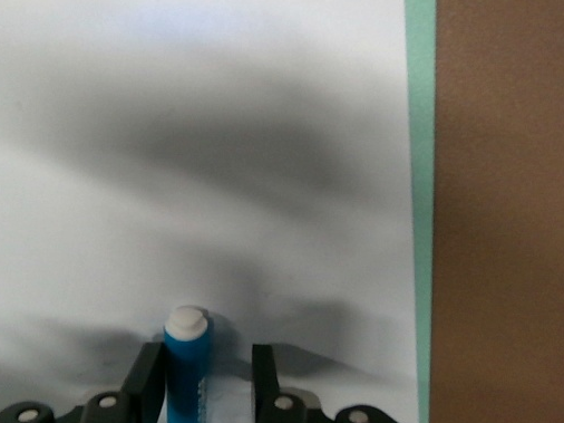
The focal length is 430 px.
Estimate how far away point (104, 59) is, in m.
0.14
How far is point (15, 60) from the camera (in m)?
0.14
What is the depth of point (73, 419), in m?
0.12
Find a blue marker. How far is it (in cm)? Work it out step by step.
Pixel: (185, 390)
Edges: (166, 393), (205, 393)
Span in the image = 205 - 166 = 39 px
Physical span: about 1.4 cm
Depth = focal length * physical span / span in the image = 430 * 1.4 / 39 = 15.4 cm
